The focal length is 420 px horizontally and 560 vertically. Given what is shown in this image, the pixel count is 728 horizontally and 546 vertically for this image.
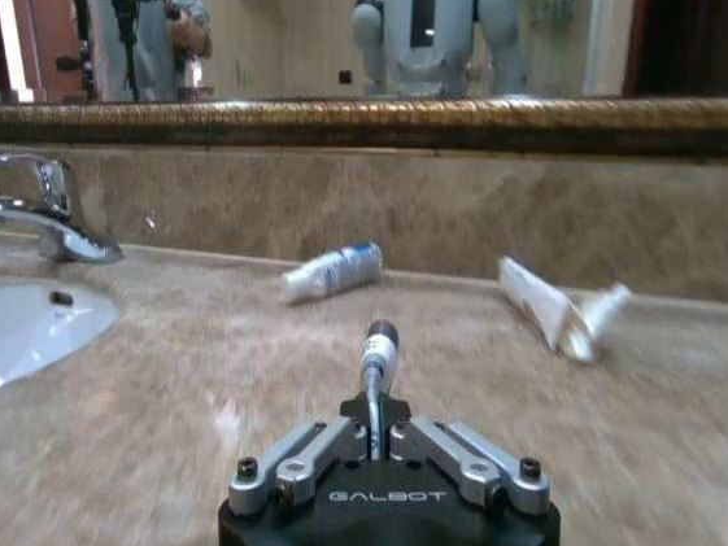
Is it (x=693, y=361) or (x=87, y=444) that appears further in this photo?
(x=693, y=361)

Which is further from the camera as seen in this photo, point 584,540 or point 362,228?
point 362,228

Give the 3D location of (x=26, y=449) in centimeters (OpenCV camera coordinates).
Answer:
(-23.4, 9.2, 28.4)

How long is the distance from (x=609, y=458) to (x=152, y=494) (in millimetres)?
296

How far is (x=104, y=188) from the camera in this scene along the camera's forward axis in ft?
2.326

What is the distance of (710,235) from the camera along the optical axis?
503 millimetres

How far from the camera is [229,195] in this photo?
2.136ft

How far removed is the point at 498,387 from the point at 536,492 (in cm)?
24.3

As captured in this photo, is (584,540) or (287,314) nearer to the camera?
(584,540)

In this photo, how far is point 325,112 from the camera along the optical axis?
576 mm

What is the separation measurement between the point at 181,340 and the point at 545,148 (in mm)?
455

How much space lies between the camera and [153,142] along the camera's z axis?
0.672 metres

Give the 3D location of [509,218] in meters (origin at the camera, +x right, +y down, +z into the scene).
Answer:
(0.187, -0.052, 0.554)

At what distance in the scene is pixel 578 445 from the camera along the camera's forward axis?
299mm

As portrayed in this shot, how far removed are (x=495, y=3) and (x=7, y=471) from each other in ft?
4.532

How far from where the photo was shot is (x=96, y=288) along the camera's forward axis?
1.884 feet

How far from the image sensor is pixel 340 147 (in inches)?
23.46

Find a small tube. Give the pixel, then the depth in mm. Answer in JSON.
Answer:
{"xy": [378, 359], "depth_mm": 247}
